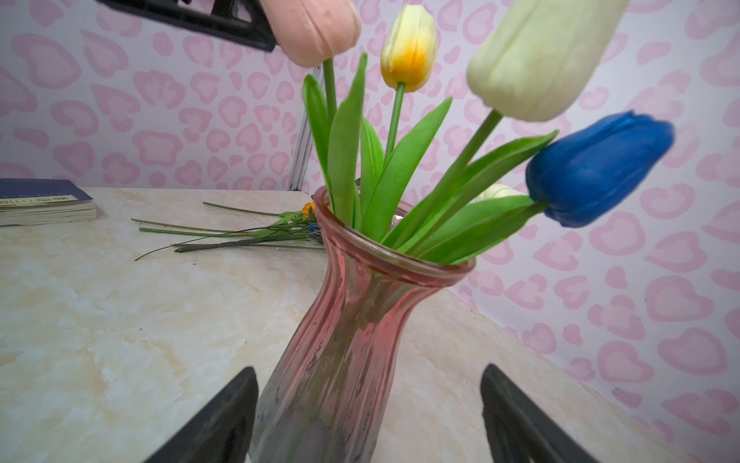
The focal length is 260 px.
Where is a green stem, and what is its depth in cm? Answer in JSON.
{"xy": [402, 85], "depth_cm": 16.3}
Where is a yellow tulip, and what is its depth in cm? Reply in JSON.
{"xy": [409, 49], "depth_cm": 15.4}
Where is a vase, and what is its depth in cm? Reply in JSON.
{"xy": [322, 402], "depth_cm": 16.0}
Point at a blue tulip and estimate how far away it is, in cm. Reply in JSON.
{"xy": [592, 168], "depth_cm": 9.2}
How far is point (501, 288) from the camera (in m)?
0.564
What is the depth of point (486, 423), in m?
0.088
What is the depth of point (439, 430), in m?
0.291
